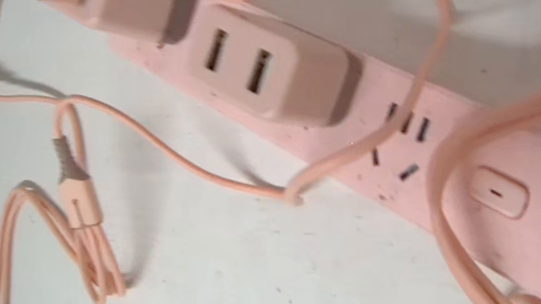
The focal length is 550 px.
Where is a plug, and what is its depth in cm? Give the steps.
Location: (267, 66)
Opposite edges: (189, 35), (343, 99)
Size in pixels = sqrt((343 - 189)^2 + (99 - 35)^2) = 167 px
Actual size ≈ 5.4 cm
Depth = focal length * actual size / size in pixels = 550 * 5.4 / 167 = 17.8 cm
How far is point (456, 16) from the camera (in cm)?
21.4
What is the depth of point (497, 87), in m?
0.205
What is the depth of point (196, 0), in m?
0.241
